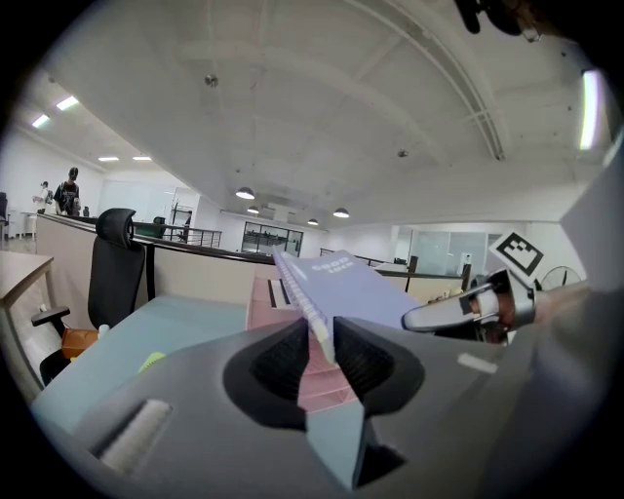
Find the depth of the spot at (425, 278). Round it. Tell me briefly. 4 feet or so.
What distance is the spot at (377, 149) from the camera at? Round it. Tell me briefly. 9 feet from the camera.
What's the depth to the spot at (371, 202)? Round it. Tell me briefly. Roughly 15 feet from the viewpoint.
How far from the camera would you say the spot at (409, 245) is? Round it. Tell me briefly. About 16 feet from the camera.
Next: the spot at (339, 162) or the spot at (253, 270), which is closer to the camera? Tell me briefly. The spot at (253, 270) is nearer.
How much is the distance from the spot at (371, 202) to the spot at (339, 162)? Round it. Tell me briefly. Straight line: 6 feet.
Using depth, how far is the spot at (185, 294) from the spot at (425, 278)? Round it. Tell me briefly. Just about 6 feet.
